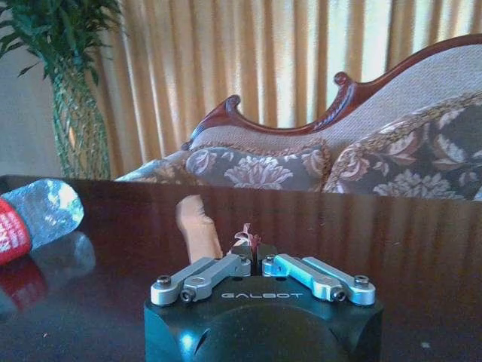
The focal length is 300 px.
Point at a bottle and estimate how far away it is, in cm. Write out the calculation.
Pixel: (41, 211)
Edge pixels: (19, 188), (45, 243)
Size in pixels = sqrt((45 - 19)**2 + (243 - 188)**2) = 61 px
Physical size ~ 6.5 cm
Depth = focal length * physical size / size in pixels = 300 * 6.5 / 61 = 32.0 cm
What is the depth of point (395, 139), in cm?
117.4
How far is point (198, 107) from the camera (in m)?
2.280
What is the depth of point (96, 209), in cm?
40.6
